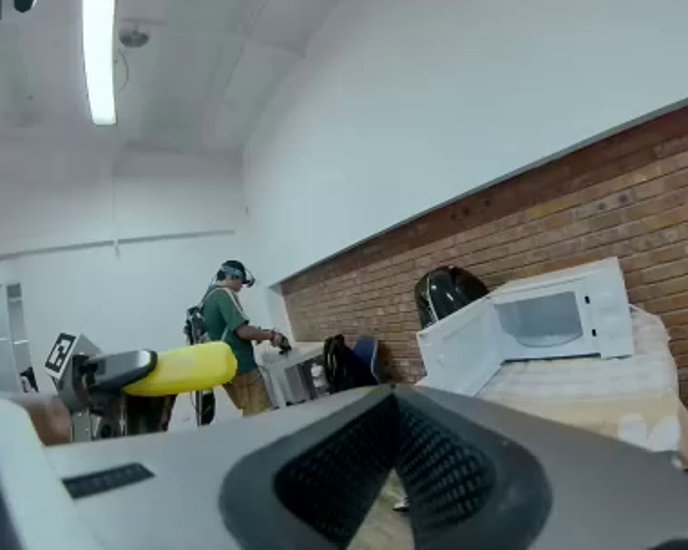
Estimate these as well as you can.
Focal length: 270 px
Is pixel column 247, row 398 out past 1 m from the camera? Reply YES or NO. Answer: YES
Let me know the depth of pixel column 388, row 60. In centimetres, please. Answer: 117.4 cm
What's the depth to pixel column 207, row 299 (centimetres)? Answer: 201.8 cm
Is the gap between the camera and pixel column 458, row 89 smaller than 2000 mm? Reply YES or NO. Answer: YES
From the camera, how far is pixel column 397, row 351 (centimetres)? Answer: 172.8 cm
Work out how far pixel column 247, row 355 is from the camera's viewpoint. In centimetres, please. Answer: 189.3 cm
